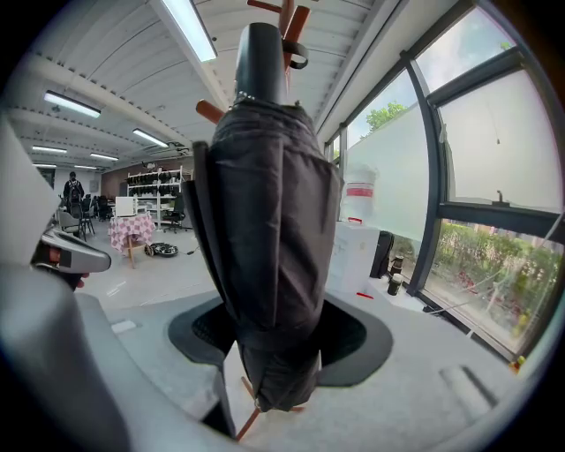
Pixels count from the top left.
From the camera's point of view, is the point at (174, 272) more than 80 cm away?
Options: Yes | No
Yes

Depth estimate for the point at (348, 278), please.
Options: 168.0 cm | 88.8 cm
88.8 cm

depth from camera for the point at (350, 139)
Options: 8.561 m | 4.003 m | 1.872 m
1.872 m

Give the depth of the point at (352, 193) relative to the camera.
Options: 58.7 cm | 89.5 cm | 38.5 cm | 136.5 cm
89.5 cm

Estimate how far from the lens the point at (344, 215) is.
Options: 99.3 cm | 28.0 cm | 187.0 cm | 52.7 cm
99.3 cm

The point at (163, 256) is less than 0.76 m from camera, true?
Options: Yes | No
No

